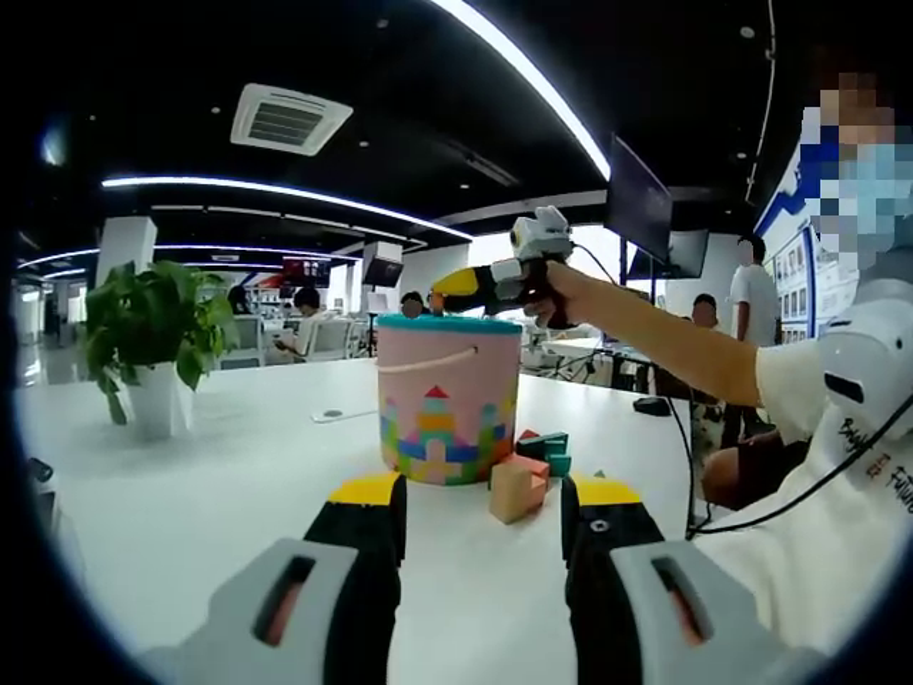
the bucket located at (448,370)_width: 6.7 in
